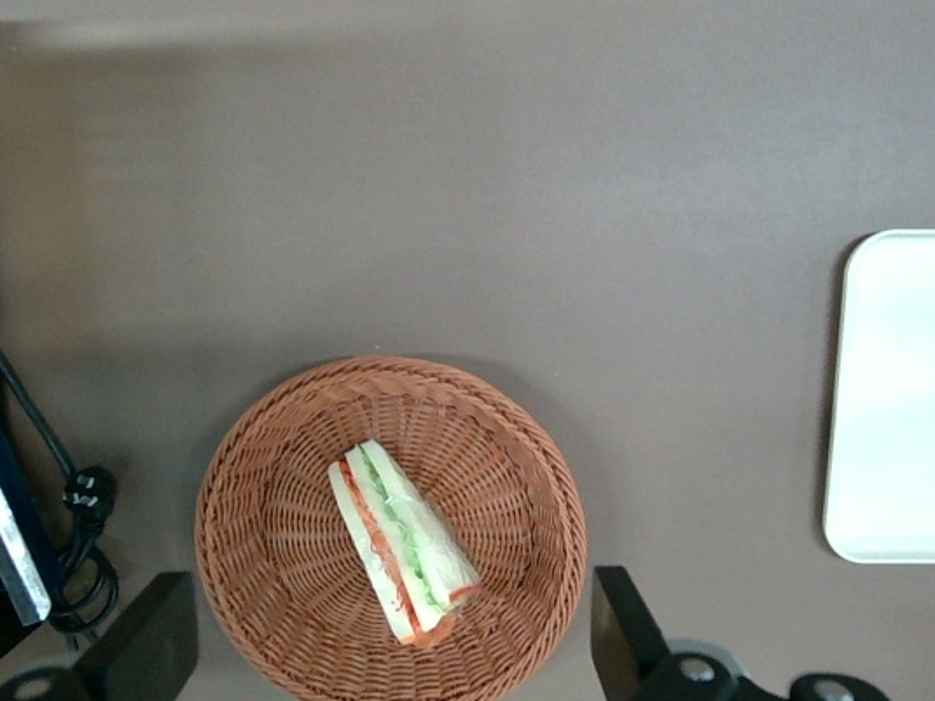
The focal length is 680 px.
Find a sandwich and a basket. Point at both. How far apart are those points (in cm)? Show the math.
Sandwich: pixel (402, 541), depth ≈ 47.1 cm
Basket: pixel (268, 527), depth ≈ 54.2 cm
Gap across the image ≈ 11.7 cm
Depth gap = 54.2 - 47.1 = 7.1 cm
Straight-line distance = √(gap across the image² + depth gap²) = √(11.7² + 7.1²) = 13.7 cm
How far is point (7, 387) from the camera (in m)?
0.54
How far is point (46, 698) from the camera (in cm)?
9.8
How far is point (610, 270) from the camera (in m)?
0.52
